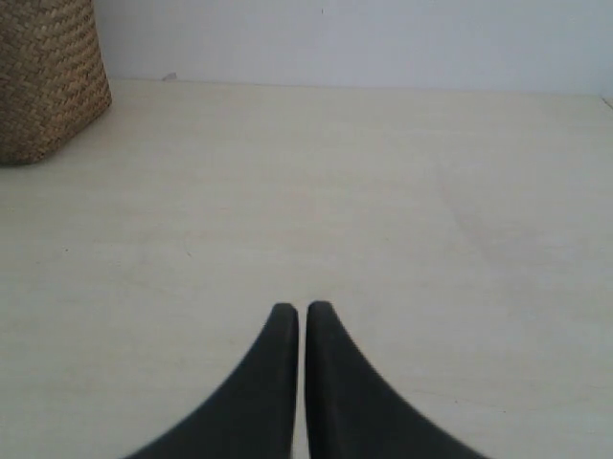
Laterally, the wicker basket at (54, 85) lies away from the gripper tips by 23.6 cm to the left.
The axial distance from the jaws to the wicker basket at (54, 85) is 37.3 cm.
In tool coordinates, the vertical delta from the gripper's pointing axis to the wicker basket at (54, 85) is 2.4 cm up.
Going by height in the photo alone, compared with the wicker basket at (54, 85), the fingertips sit lower.
